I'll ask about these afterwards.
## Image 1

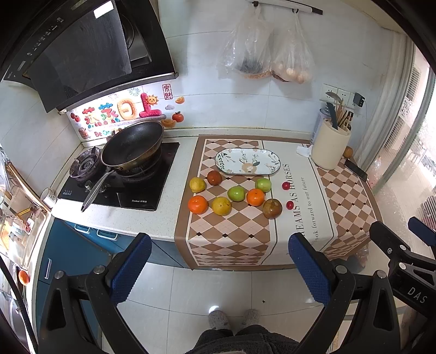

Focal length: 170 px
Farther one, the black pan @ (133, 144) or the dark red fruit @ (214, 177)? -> It would be the black pan.
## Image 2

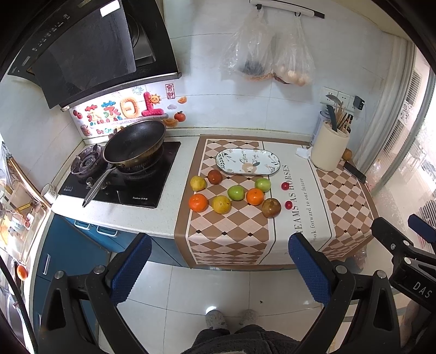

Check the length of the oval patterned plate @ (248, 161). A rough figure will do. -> About 28 cm.
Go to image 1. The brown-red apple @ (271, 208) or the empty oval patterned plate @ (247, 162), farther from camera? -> The empty oval patterned plate, I'd say.
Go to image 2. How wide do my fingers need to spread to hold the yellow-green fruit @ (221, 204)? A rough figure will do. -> 6 cm or so.
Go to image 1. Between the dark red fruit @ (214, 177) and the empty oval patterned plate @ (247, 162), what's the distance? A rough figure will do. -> Just about 19 cm.
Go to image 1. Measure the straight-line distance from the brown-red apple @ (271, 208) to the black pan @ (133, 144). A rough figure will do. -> Looks like 69 cm.
